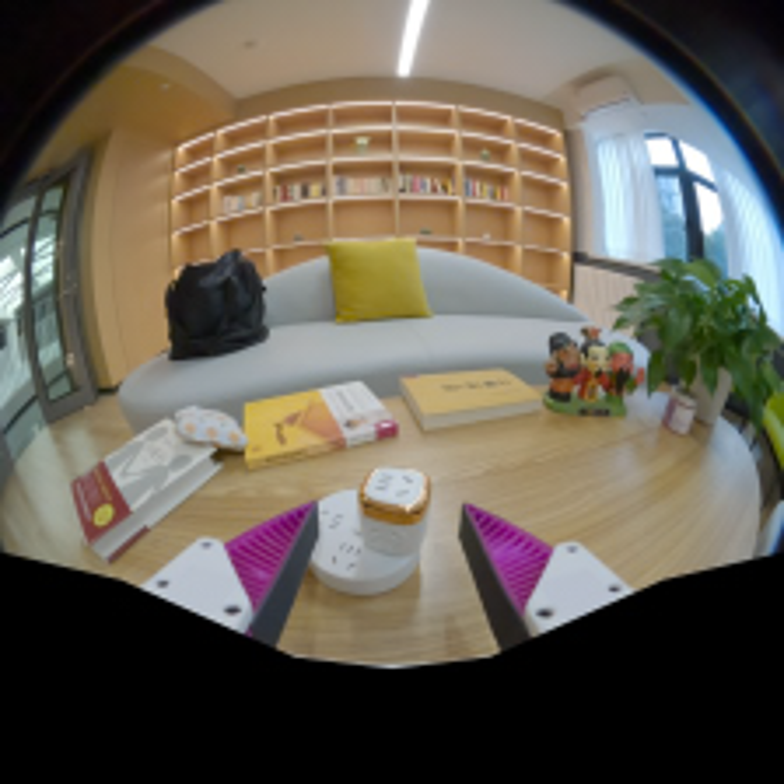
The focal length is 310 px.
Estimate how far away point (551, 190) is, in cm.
232.7
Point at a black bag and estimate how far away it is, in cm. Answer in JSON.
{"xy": [215, 309], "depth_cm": 80.2}
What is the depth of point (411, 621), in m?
0.175
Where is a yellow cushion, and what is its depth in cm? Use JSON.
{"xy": [372, 281], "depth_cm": 117.2}
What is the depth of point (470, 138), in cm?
194.4
